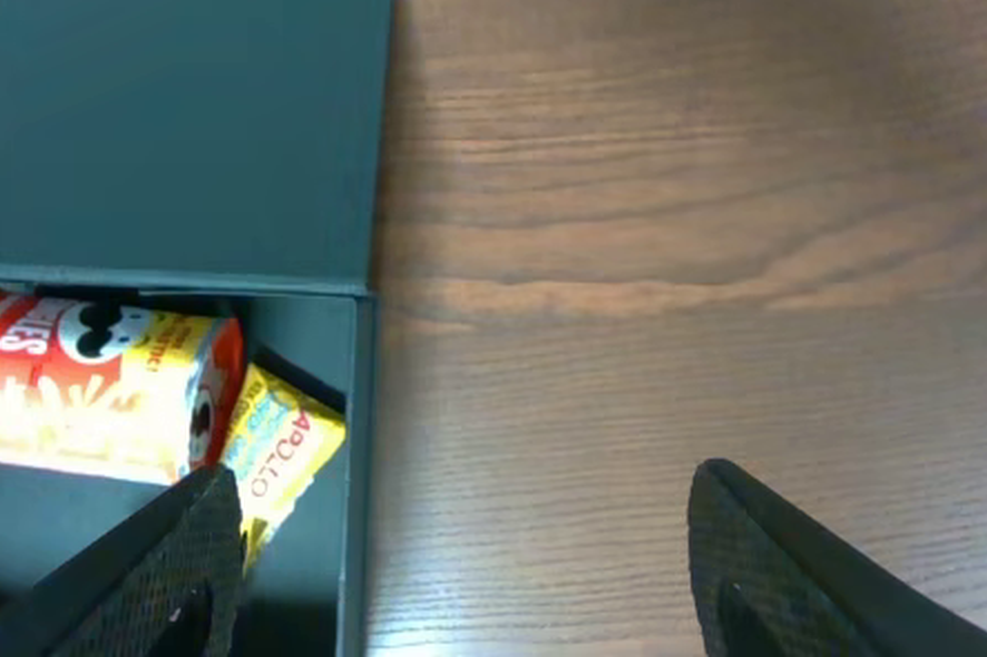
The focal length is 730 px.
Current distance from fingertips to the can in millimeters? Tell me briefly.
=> Right now, the can is 216 mm from the gripper tips.
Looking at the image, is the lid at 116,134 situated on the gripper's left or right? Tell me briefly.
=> The lid at 116,134 lies to the gripper's left.
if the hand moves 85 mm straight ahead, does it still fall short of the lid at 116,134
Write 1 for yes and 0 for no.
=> 1
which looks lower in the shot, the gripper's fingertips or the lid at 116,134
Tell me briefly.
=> The gripper's fingertips are lower in the shot.
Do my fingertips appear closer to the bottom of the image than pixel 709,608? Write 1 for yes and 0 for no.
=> 0.
